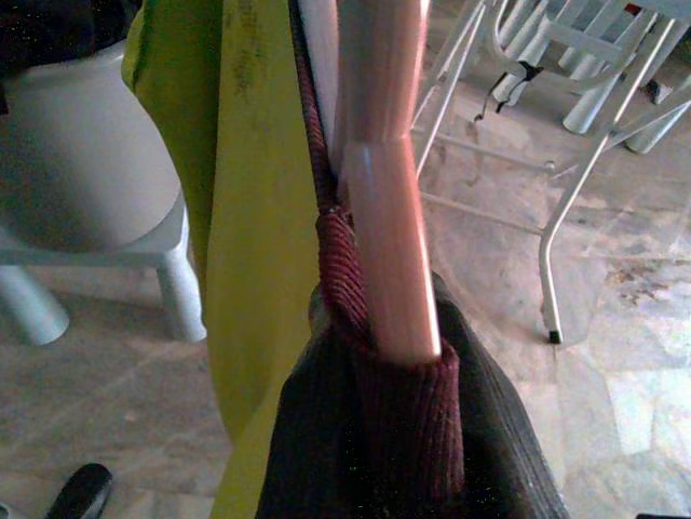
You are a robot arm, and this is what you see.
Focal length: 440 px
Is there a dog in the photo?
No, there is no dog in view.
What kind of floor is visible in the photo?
A stone or tile floor
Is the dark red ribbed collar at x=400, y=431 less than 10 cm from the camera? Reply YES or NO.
YES
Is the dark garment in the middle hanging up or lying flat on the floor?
The dark garment is hanging up.
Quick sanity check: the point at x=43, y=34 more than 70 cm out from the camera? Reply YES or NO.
NO
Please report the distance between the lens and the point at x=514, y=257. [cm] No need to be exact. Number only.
110
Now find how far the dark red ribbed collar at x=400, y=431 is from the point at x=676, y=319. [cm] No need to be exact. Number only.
133
